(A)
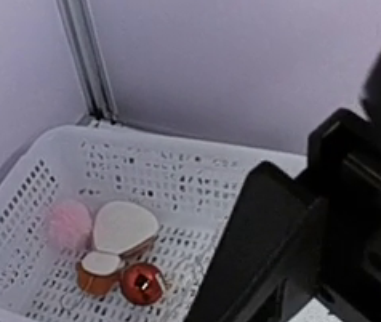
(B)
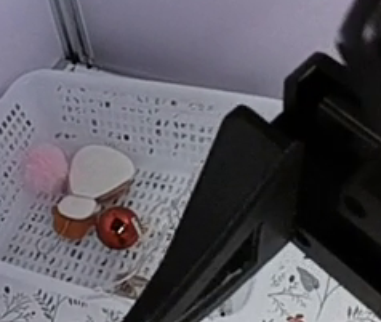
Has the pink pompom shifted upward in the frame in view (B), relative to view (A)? Yes
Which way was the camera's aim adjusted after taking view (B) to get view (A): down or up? Up
